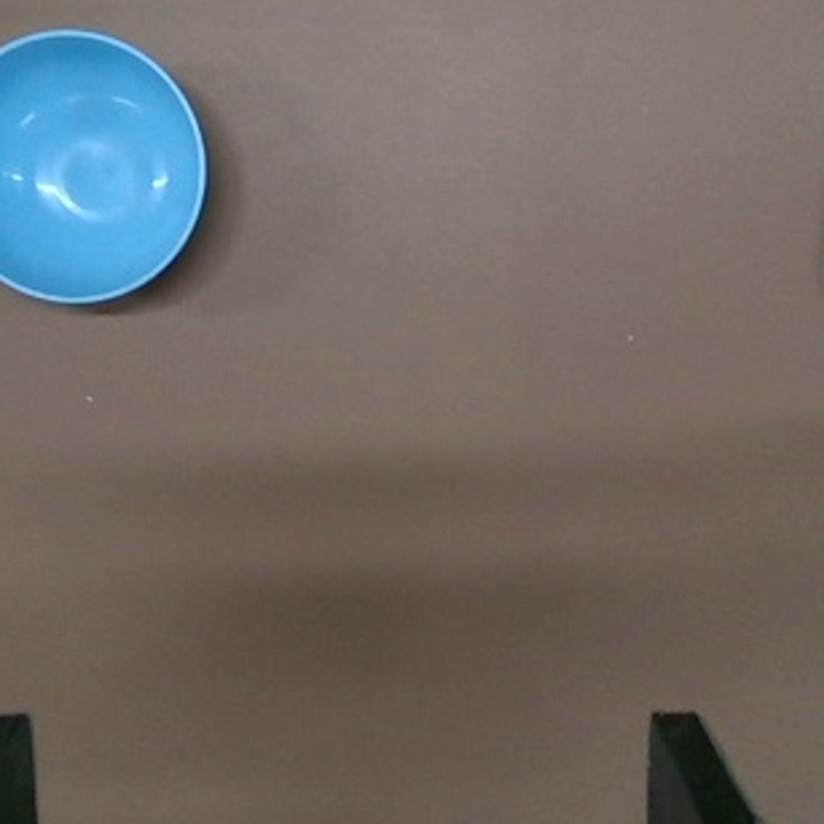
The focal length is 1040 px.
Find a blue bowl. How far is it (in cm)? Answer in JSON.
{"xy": [71, 148], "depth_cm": 56.2}
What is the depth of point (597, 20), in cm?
56.4
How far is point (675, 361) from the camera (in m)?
0.580
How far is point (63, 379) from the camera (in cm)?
58.4
